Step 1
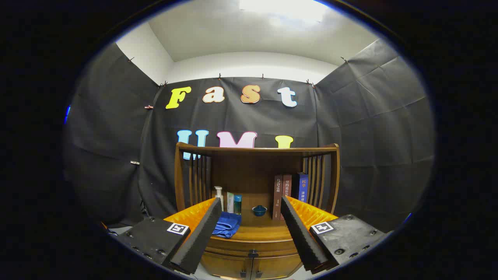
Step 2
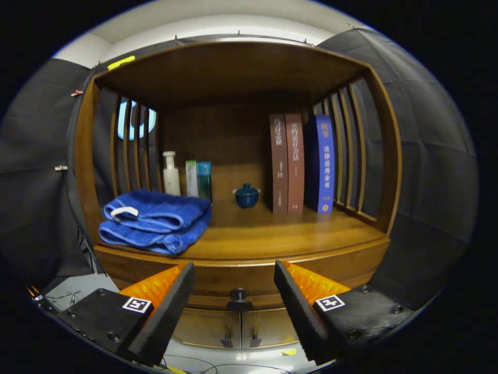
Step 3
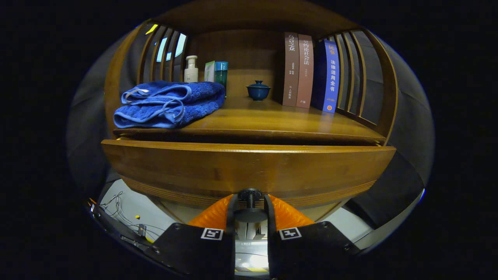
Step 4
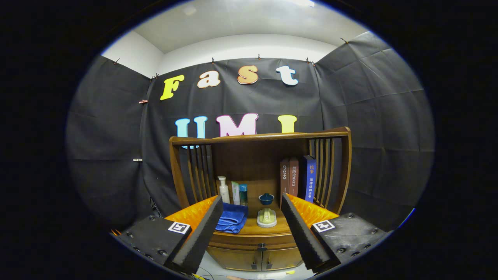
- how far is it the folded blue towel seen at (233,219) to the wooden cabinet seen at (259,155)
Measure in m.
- 0.395 metres.
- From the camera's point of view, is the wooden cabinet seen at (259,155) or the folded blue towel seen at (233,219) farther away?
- The wooden cabinet.
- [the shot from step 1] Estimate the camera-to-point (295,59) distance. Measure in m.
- 1.657 metres.
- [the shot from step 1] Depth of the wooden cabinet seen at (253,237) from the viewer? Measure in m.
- 0.353 metres.
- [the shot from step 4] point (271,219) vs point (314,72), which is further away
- Point (314,72).
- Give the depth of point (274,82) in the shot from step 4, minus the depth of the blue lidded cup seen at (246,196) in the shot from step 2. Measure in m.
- 0.632 metres.
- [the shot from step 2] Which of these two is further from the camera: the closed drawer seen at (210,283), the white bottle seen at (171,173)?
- The white bottle.
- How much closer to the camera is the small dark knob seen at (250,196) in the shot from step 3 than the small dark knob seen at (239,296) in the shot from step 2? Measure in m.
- 0.070 metres.
